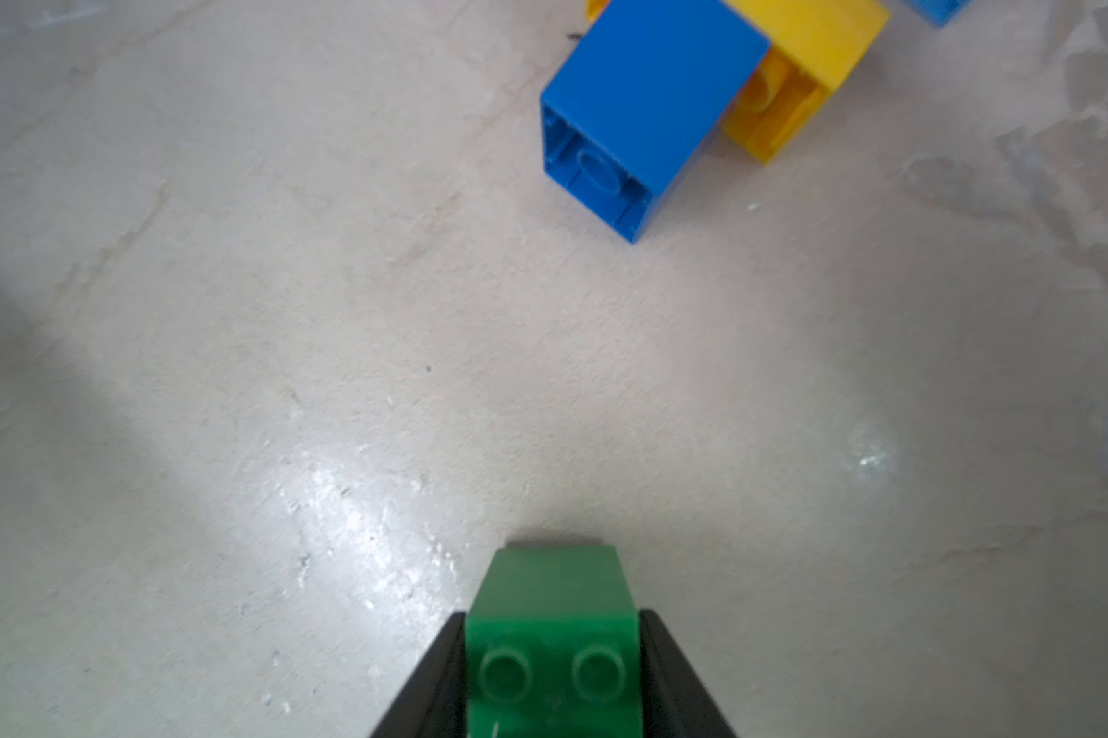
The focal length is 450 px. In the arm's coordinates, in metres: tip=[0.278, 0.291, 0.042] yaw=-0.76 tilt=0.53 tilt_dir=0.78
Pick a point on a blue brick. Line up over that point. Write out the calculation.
Blue brick: at (645, 103)
Where the gripper would land: (555, 644)
Gap right in the picture: about 0.019 m
Gap up in the picture: about 0.108 m
Picture right, in the arm's axes = (cos(yaw), sin(yaw)) = (cos(-0.76), sin(-0.76)) = (0.725, -0.689)
Picture up, in the arm's axes = (-sin(yaw), cos(yaw)) = (0.689, 0.725)
Move = gap right * picture right + gap up * picture up = 0.019 * (0.725, -0.689) + 0.108 * (0.689, 0.725) = (0.088, 0.065) m
Goal = tip + move = (0.278, 0.291) + (0.088, 0.065) = (0.366, 0.356) m
Length of the move = sqrt(0.088^2 + 0.065^2) = 0.109 m
Already lined up (within 0.02 m)? 0.109 >= 0.02, so no
